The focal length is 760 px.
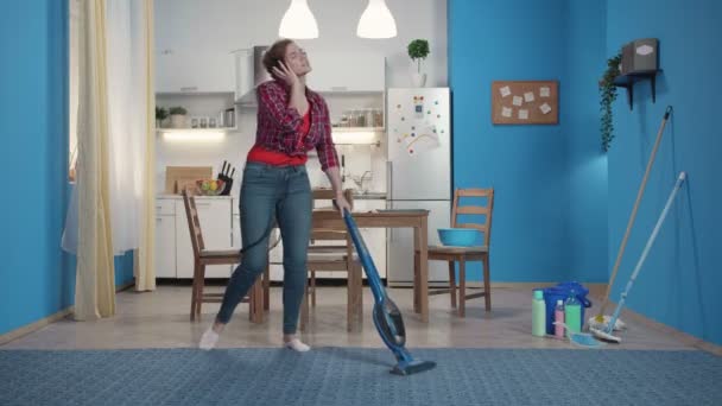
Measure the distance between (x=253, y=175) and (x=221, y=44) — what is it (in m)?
4.23

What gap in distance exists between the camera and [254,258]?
11.3ft

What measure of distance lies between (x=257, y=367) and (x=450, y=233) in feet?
6.98

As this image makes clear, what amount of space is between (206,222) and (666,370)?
446 cm

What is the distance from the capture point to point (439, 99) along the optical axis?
6.71 metres

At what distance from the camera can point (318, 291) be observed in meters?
6.35

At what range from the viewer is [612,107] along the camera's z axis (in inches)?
205

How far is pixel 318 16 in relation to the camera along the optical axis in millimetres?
7324

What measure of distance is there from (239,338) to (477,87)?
11.8 feet

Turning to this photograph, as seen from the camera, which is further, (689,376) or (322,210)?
(322,210)

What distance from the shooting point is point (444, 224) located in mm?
6656

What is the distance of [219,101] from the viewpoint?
7266 millimetres

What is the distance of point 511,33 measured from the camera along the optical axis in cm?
671

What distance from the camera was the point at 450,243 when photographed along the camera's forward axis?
5.11 meters

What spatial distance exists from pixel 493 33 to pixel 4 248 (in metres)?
4.43

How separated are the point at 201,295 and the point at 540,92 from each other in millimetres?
3563

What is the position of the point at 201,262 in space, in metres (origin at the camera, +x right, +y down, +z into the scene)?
(-0.97, 0.36, 4.63)

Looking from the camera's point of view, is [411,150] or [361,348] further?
[411,150]

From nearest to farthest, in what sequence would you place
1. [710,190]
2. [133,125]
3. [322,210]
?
[710,190] < [322,210] < [133,125]

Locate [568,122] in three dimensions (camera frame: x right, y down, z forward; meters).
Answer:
(1.79, -0.69, 6.61)

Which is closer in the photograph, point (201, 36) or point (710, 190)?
point (710, 190)

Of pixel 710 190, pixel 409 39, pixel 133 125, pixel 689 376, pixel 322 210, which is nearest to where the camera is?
pixel 689 376

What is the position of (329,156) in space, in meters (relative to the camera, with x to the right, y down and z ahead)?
(-0.15, -0.22, 3.61)
